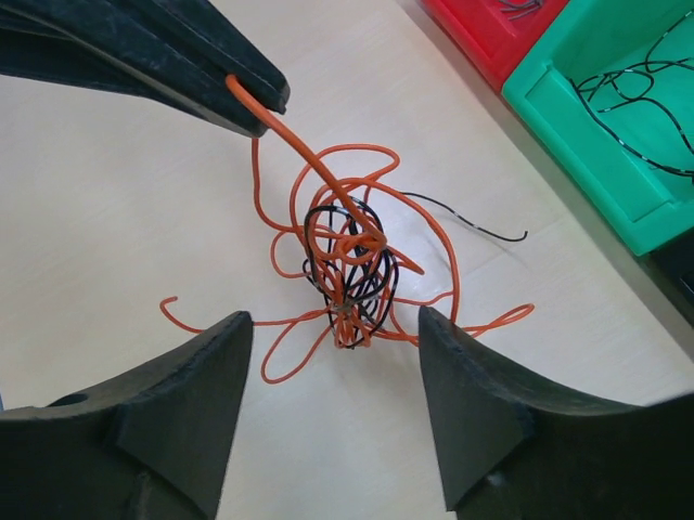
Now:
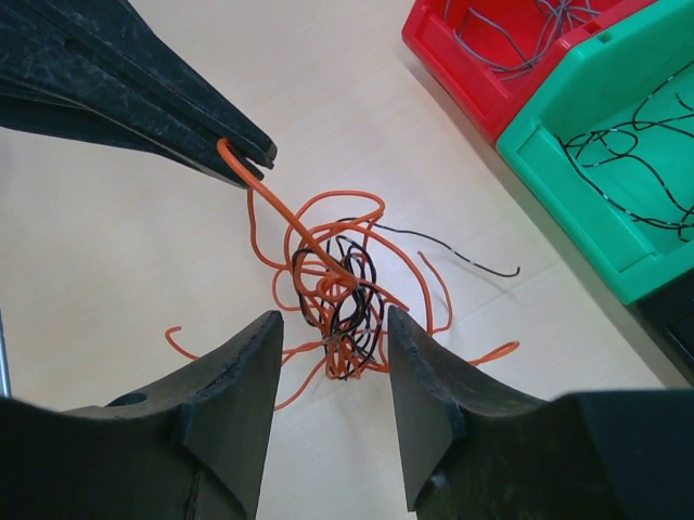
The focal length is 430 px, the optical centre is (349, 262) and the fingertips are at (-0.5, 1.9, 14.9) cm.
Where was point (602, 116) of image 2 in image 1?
[614, 57]
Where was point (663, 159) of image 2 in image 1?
[679, 102]
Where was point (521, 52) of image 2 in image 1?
out of view
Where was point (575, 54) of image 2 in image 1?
out of view
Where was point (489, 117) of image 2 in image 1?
[495, 59]
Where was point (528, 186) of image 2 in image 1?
[536, 134]
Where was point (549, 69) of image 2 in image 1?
[561, 6]
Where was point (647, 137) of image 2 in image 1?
[663, 78]
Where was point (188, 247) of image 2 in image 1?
[178, 211]
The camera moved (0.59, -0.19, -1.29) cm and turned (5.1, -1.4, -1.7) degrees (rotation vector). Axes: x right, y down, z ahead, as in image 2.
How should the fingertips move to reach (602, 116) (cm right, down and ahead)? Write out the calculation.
Same point in image 1: (614, 57)
Lens distortion: small
Corrected for the turn = (614, 57) rotated by (-5.1, 1.4, 1.7) degrees = (624, 107)
Shift in x = 624 - 602 = 22 px
Pixels from centre = 624 - 349 = 275 px
Depth = (focal length * move right - pixels from centre * move ahead) / shift = (430 * 0.59 - 275 * (-1.29)) / 22 = (253.7 - (-354.75)) / 22 = 608.45 / 22 = 27.7 cm
Right of the camera ~ 16.5 cm
Down from the camera ~ -9.6 cm
Offset = (right, down, depth) - fingertips = (16.5, -9.6, 27.7) - (-0.5, 1.9, 14.9) = (17.0, -11.5, 12.8) cm
If I closed now, would that point be between the fingertips? no
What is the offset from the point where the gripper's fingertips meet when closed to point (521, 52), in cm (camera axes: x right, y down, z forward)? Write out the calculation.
Same point in image 1: out of view, so can't triangulate
Estimated depth ~ 29.9 cm
Right of the camera ~ 12.1 cm
Down from the camera ~ -14.8 cm
Offset = (right, down, depth) - fingertips = (12.1, -14.8, 29.9) - (-0.5, 1.9, 14.9) = (12.6, -16.7, 15.0) cm
If I closed now, would that point be between the fingertips? no
